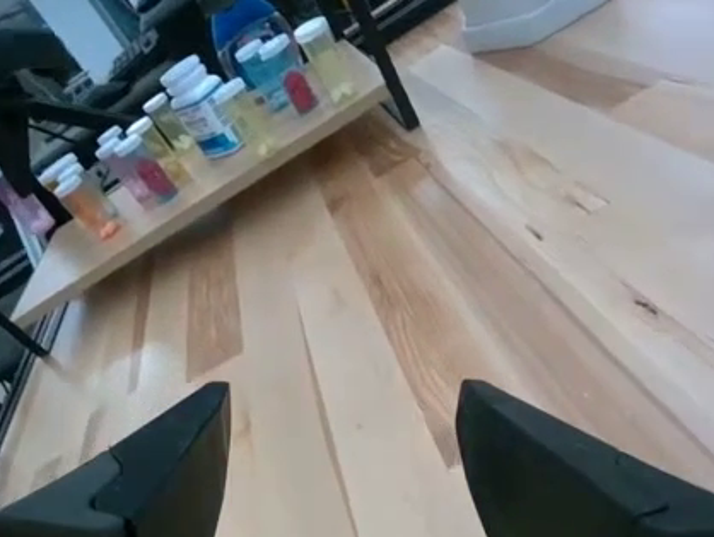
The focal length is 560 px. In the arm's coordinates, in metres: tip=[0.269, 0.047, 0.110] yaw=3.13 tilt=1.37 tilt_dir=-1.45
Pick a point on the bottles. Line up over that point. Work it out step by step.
Bottles: pixel (188, 113)
Spot straight below the gripper: below the image
Error right in the image ~ -0.120 m
Error up in the image ~ 0.425 m
Image right, in the arm's axes = (cos(yaw), sin(yaw)) = (cos(3.13), sin(3.13)) = (-1.000, 0.012)
Image up, in the arm's axes = (-sin(yaw), cos(yaw)) = (-0.012, -1.000)
Move = error right * image right + error up * image up = -0.120 * (-1.000, 0.012) + 0.425 * (-0.012, -1.000) = (0.115, -0.426) m
Target = tip + move = (0.269, 0.047) + (0.115, -0.426) = (0.384, -0.379) m
Length of the move = sqrt(0.115**2 + (-0.426)**2) = 0.441 m
Already lined up (within 0.02 m)? 0.441 >= 0.02, so no
